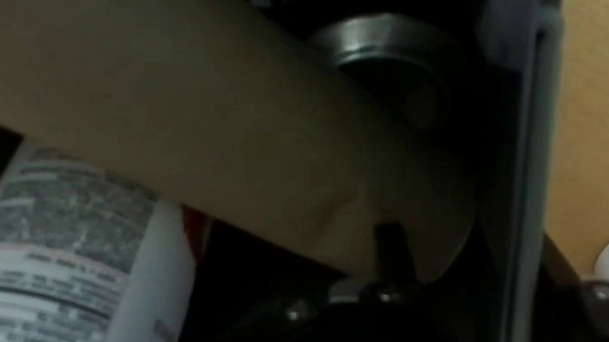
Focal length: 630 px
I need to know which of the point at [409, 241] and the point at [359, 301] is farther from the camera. The point at [409, 241].
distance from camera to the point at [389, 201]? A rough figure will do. Around 16 cm.
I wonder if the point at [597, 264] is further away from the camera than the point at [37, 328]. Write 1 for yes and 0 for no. 1
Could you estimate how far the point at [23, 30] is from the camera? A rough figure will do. Around 11 cm.
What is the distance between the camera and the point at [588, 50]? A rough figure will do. Around 45 cm.
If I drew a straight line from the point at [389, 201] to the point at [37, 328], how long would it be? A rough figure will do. Around 9 cm.
